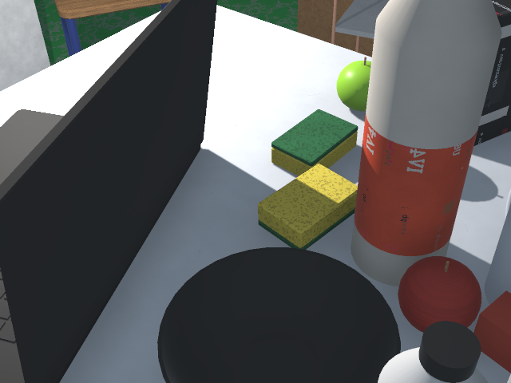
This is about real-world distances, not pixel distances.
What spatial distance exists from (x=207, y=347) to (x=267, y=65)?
47.6cm

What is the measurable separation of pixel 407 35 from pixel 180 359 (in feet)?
0.95

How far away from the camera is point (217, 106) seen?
81.0 centimetres

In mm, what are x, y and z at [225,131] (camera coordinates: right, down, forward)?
(-36, -72, 769)

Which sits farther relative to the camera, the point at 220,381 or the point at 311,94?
the point at 311,94

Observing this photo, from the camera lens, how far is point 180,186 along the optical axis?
693 mm

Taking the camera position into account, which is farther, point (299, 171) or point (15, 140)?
point (15, 140)

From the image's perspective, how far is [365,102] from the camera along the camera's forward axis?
2.509 feet

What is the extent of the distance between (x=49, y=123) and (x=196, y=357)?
390 millimetres

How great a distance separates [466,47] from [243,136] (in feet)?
1.21

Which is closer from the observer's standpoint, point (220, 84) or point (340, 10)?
point (220, 84)

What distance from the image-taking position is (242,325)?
1.784 ft

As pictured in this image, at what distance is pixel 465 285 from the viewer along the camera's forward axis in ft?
1.66

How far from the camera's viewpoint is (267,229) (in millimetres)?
636

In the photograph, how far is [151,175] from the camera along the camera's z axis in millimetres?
585

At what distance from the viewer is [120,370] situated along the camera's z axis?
0.52m

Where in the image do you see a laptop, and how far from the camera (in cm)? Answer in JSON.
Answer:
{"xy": [95, 188], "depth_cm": 46.1}

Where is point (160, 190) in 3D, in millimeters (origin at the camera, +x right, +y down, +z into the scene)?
(-93, -1, 630)
